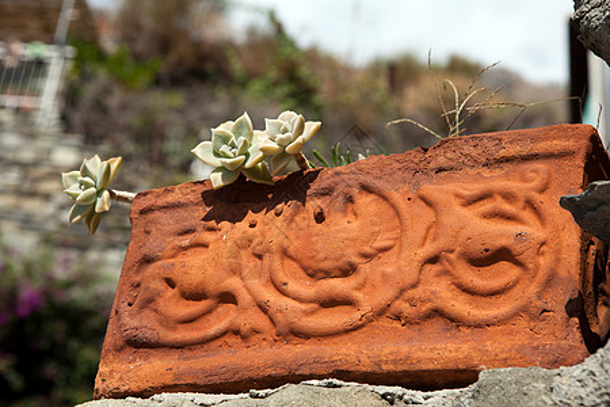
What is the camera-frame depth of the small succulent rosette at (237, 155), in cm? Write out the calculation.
Edge pixels: (236, 119), (272, 184)
Physical size across the view ≈ 5.1 cm
Apparent size = √((272 − 236)² + (184 − 119)²) = 74 px
Focal length ≈ 1450 px
Distance from the camera = focal length × physical size ÷ apparent size = 1450 × 5.1 ÷ 74 = 99.9 cm
